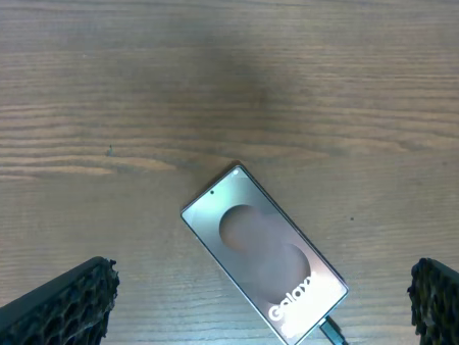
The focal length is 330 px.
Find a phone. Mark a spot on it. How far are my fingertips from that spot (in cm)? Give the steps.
Where the fingertips would meet: pixel (263, 278), depth ≈ 9.5 cm
Phone: pixel (292, 287), depth ≈ 30.9 cm
Forward = object depth - fingertip depth = 30.9 - 9.5 = 21.4 cm
Right of the fingertips ≈ 2.5 cm
Down from the fingertips ≈ 8.4 cm
Distance = √(forward² + right² + down²) = √(21.4² + 2.5² + 8.4²) = 23.1 cm
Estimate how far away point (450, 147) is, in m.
0.367
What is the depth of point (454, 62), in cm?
39.7
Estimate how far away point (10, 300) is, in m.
0.295
